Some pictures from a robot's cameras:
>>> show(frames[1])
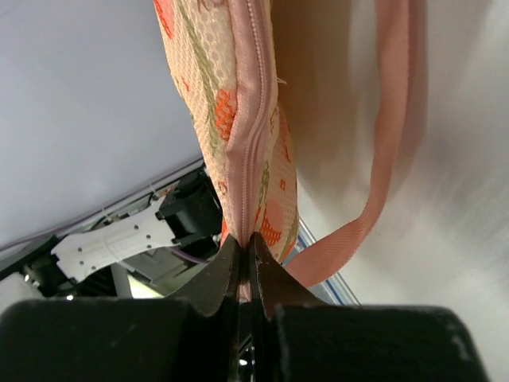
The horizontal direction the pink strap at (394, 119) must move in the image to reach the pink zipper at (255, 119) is left.
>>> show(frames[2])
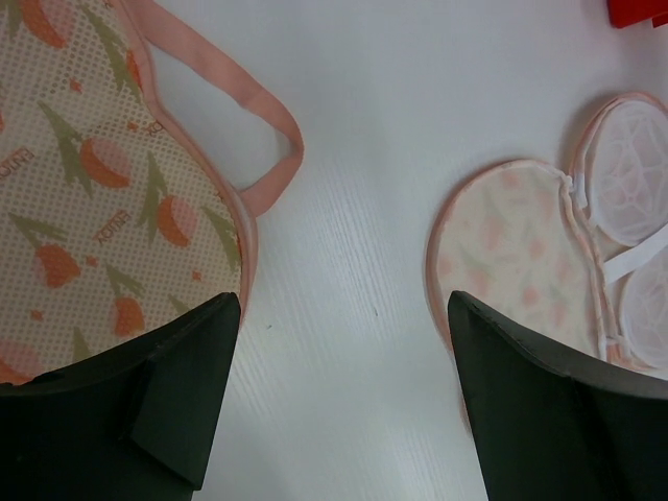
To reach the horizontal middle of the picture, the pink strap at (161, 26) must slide right.
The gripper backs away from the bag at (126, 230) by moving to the right.
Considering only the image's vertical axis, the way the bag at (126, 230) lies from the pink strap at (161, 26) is down.
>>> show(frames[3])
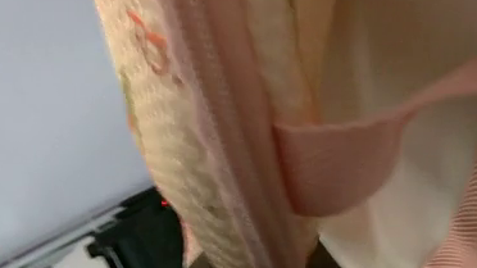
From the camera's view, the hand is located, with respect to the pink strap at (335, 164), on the left.
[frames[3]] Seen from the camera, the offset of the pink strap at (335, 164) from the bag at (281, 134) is 11 mm right, 6 mm down and 4 mm forward.
